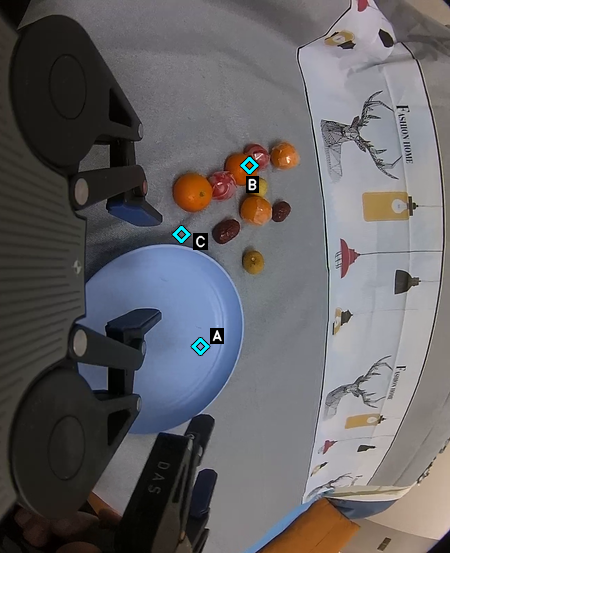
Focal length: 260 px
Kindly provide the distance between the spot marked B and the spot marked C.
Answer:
Around 11.0 centimeters, point to point.
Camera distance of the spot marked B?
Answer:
About 27.4 centimeters.
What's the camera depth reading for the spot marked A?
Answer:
Somewhere near 28.6 centimeters.
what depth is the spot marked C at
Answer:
I'd estimate 25.9 centimeters.
